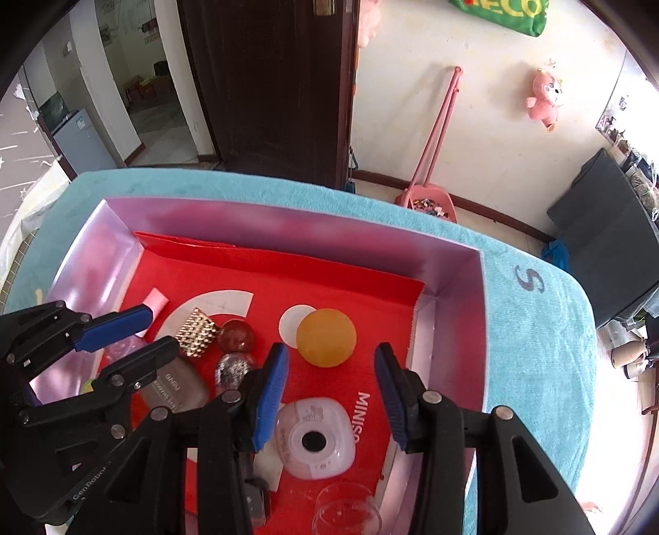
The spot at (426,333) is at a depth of 16.9 centimetres.
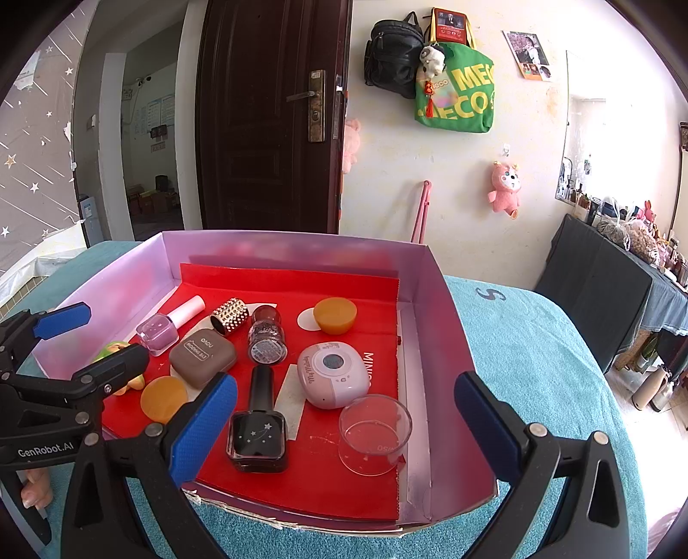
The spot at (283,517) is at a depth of 10.1 centimetres.
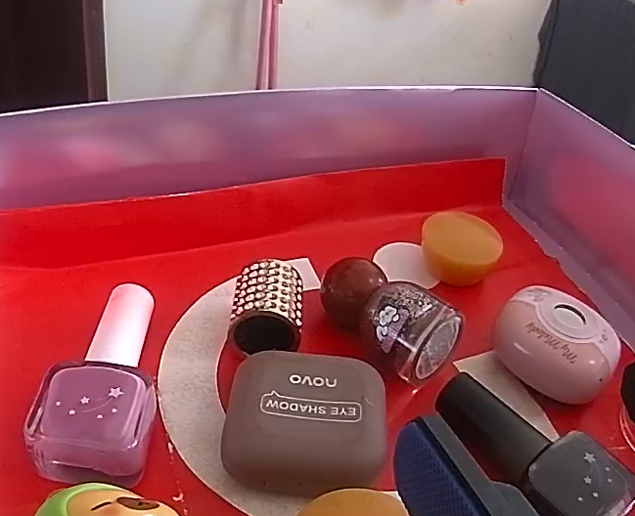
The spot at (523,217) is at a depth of 30.5 centimetres.
